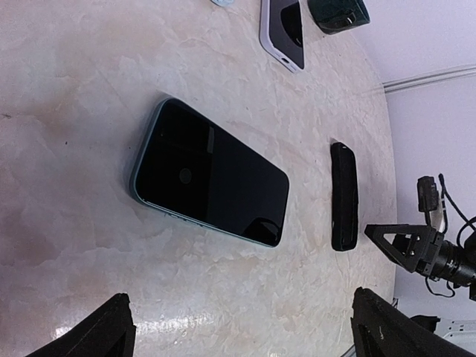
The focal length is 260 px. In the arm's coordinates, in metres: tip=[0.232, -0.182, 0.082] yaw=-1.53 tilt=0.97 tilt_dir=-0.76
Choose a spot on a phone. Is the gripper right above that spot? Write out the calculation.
Phone: at (195, 172)
Going straight down, the gripper lands at: (149, 277)
Offset right in the image ≈ 0.029 m
Offset up in the image ≈ 0.067 m
Image right, in the arm's axes = (cos(yaw), sin(yaw)) = (cos(-1.53), sin(-1.53)) = (0.041, -0.999)
Image up, in the arm's axes = (-sin(yaw), cos(yaw)) = (0.999, 0.041)
Move = offset right · image right + offset up · image up = 0.029 · (0.041, -0.999) + 0.067 · (0.999, 0.041) = (0.068, -0.026) m
New position = tip + move = (0.232, -0.182) + (0.068, -0.026) = (0.300, -0.208) m
Length of the move = √(0.068² + (-0.026)²) = 0.073 m
Lined up (within 0.02 m)? 0.073 ≥ 0.02, so no
